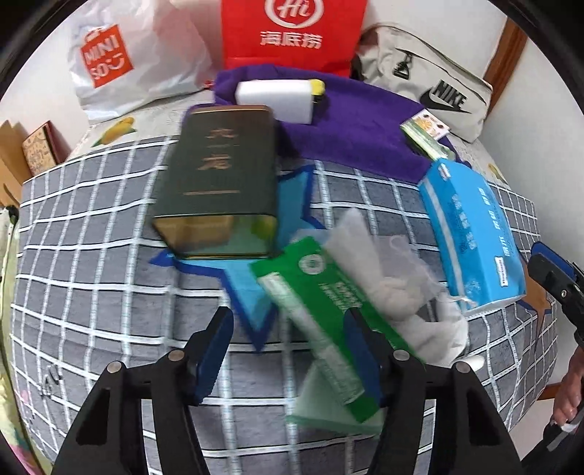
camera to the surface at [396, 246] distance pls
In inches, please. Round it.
7
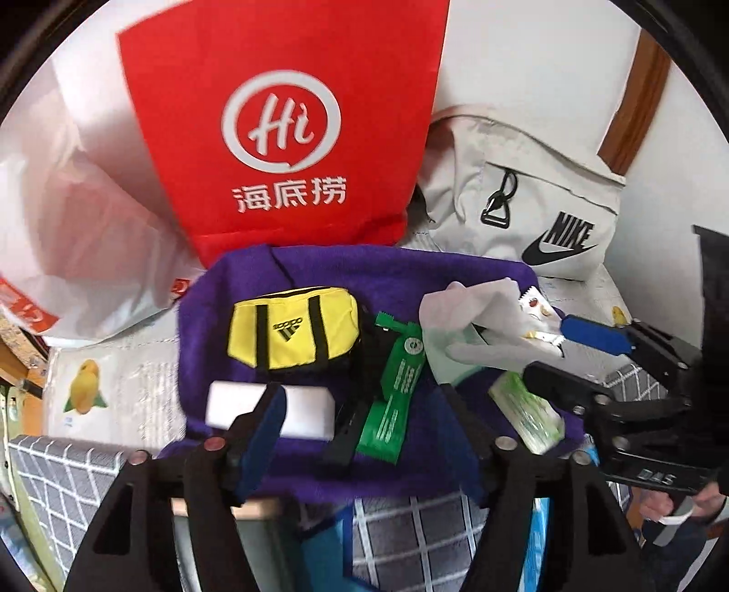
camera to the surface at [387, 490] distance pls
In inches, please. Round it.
6
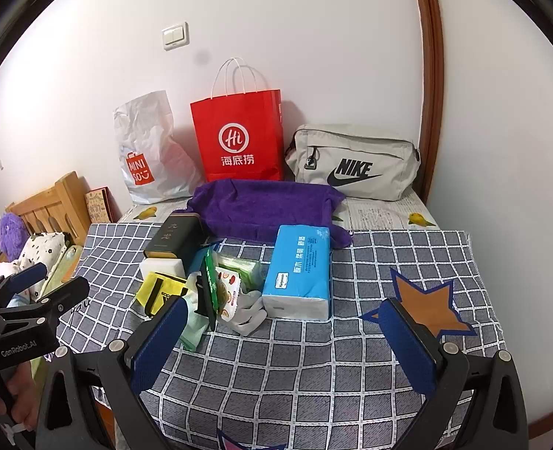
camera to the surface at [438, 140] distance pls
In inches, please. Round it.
22
